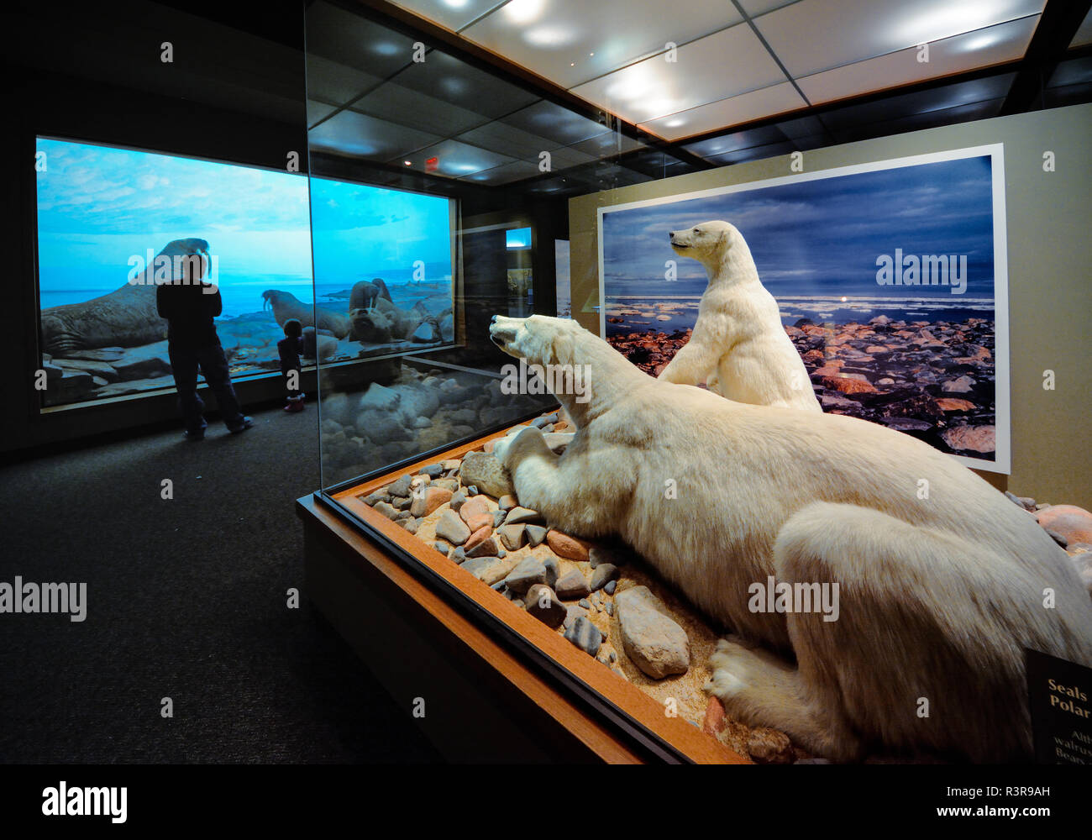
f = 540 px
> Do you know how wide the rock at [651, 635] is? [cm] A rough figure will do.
16 centimetres
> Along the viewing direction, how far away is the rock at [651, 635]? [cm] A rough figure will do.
150 centimetres
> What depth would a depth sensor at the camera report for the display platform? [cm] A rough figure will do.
164 centimetres
